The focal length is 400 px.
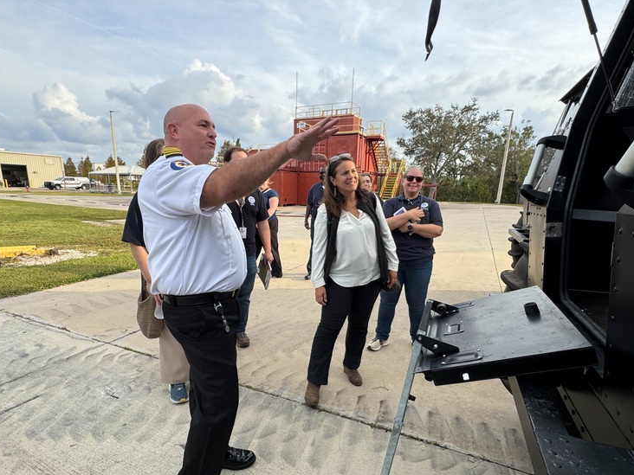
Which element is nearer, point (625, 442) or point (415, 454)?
point (625, 442)

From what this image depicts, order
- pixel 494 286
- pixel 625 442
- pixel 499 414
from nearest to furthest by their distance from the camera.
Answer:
pixel 625 442 → pixel 499 414 → pixel 494 286

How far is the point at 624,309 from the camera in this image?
1.27 meters

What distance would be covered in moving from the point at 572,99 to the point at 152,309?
3.61 meters

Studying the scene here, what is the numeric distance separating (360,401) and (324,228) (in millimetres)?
1264

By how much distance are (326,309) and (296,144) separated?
5.34 feet

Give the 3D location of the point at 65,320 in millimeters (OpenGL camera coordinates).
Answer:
(-2728, -903, -4175)

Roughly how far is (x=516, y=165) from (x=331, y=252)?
40095mm

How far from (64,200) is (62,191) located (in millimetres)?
21077

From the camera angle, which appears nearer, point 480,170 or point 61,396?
point 61,396

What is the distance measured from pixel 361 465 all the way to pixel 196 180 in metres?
1.77

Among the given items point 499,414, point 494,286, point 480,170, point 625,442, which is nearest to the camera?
point 625,442

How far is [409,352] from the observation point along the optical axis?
3.70m

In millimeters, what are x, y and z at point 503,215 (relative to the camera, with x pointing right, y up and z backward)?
(8200, 900, -18172)

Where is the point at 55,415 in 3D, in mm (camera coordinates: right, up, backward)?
(-1737, -1186, -2512)

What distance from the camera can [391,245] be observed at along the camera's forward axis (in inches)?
116

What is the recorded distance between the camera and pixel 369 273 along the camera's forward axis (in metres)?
2.80

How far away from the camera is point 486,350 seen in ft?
5.05

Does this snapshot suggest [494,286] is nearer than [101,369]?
No

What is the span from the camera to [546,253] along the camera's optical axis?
7.00 feet

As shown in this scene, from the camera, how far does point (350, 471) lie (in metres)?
2.11

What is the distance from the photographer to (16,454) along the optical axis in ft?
7.01

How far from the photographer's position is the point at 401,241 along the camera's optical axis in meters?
3.53
